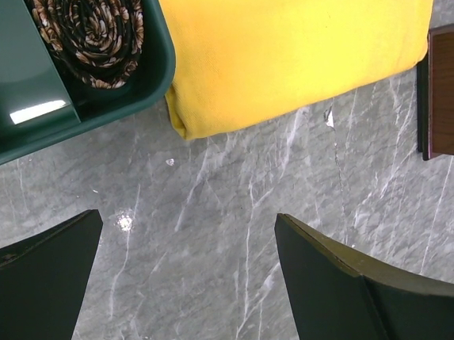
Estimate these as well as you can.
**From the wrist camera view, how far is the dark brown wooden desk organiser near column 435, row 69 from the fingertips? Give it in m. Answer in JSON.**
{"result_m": 0.342}

